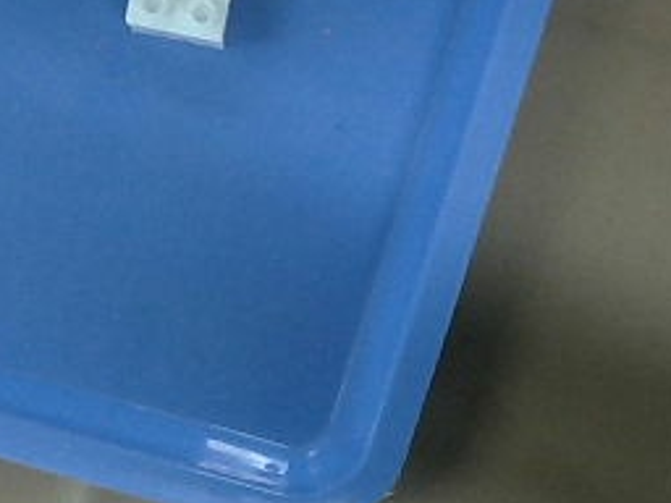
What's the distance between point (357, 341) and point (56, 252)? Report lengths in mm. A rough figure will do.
110 mm
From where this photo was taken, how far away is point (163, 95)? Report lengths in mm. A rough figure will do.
424 mm
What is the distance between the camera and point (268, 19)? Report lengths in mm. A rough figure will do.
424 mm
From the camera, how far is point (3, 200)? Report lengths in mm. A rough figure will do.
423 mm
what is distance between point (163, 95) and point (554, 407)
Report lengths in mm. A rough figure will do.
178 mm
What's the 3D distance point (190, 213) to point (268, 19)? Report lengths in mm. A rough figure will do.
72 mm
